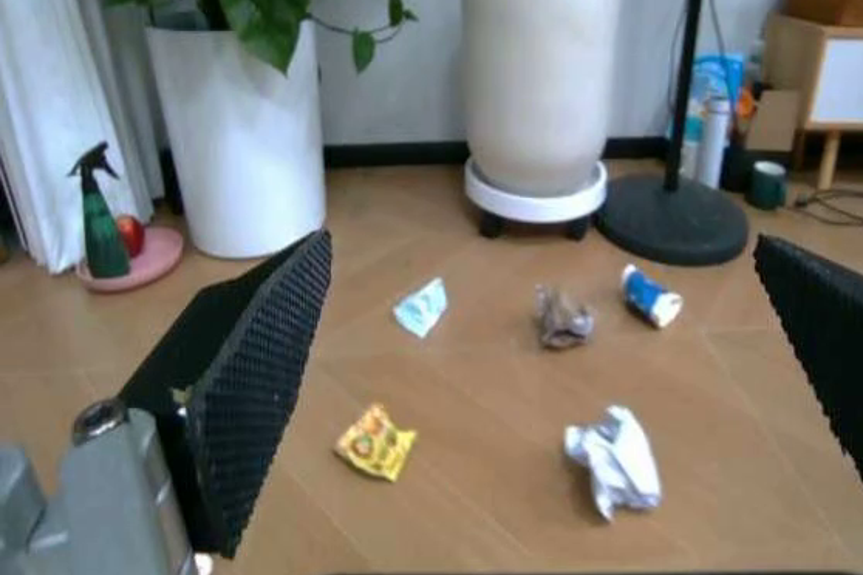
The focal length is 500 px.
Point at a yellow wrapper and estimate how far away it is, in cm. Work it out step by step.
Pixel: (373, 444)
Opposite edges: (353, 425), (402, 463)
Size in pixels = sqrt((402 - 353)^2 + (463 - 425)^2) = 62 px
Real size ≈ 10.1 cm
Depth = focal length * real size / size in pixels = 500 * 10.1 / 62 = 81.5 cm
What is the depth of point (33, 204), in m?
1.142
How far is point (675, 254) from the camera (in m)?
1.214
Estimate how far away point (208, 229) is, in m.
1.204
